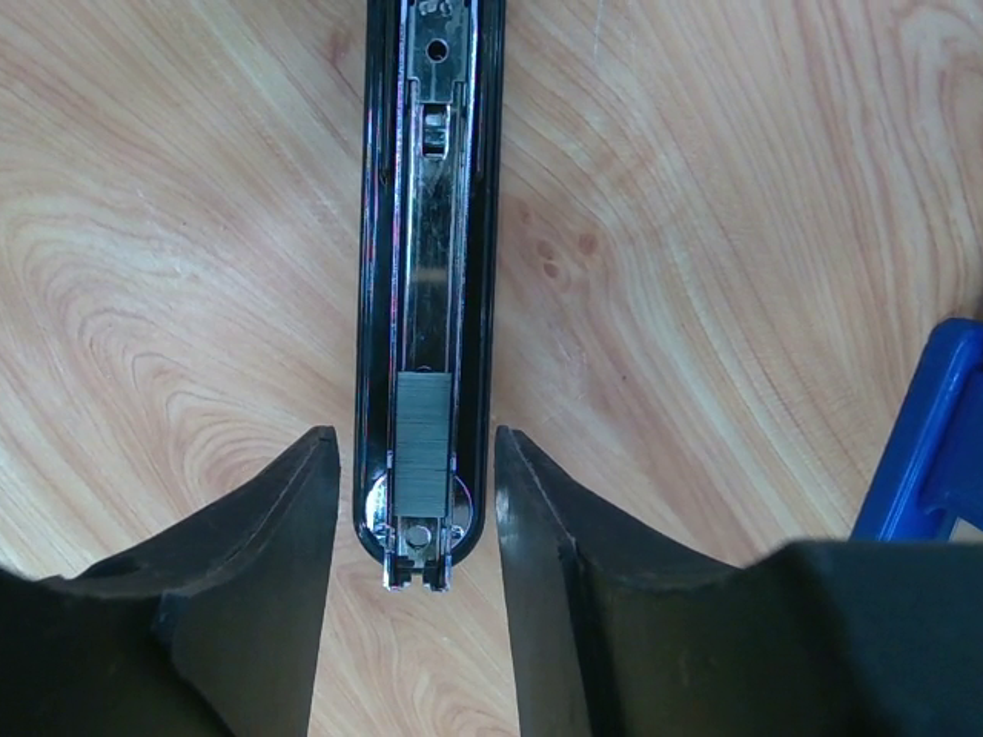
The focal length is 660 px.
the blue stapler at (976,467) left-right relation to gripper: right
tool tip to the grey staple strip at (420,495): 1.5 cm
